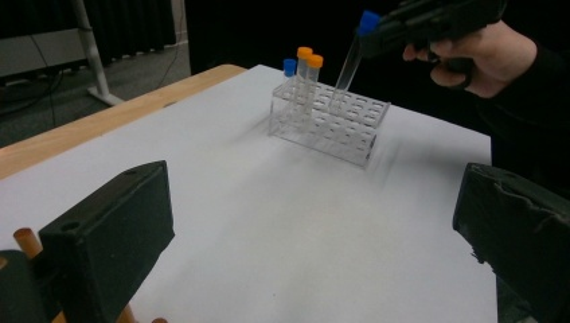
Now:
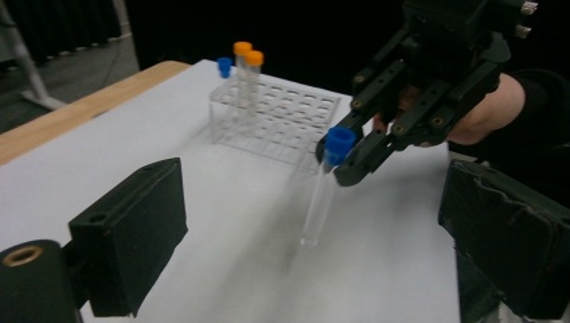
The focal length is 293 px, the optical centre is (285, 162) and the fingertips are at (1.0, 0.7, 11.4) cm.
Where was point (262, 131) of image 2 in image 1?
[316, 126]
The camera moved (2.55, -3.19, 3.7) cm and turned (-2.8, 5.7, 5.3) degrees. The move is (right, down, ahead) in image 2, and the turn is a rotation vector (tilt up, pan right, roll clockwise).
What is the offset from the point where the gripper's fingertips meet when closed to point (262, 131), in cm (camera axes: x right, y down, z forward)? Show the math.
Same point in image 1: (316, 126)
Lens distortion: small
Corrected for the turn = (316, 126) rotated by (2.8, -5.7, -5.3) degrees = (283, 110)
Disparity in x = 283 − 262 = 21 px
Pixels from centre = 283 − 285 = -2 px
Depth = (focal length × move right − pixels from centre × move ahead) / disparity = (293 × 2.55 − (-2) × 3.7) / 21 = (747.15 − (-7.4)) / 21 = 754.55 / 21 = 35.9 cm
Right of the camera = (x − centre x) × depth / focal length = (262 − 285) × 35.9 / 293 = -2.8 cm
Down from the camera = (y − centre y) × depth / focal length = (131 − 162) × 35.9 / 293 = -3.8 cm
From the fingertips = (right, down, depth) − fingertips = (-2.8, -3.8, 35.9) − (1.0, 0.7, 11.4) = (-3.8, -4.5, 24.5) cm
Would closing now pinch that exact spot? no
